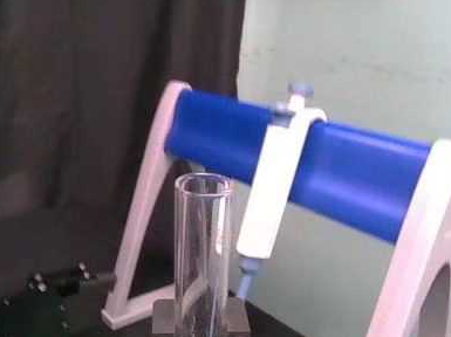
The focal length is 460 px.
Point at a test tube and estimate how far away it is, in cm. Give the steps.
Position in the image: (191, 311)
Edges: (175, 290), (226, 291)
Size in pixels = √((226 − 175)² + (291 − 290)²) = 51 px
Real size ≈ 1.5 cm
Distance from the camera = focal length × real size / size in pixels = 460 × 1.5 / 51 = 13.5 cm
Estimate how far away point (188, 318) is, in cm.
14.2
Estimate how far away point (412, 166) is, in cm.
30.2
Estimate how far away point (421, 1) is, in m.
0.640
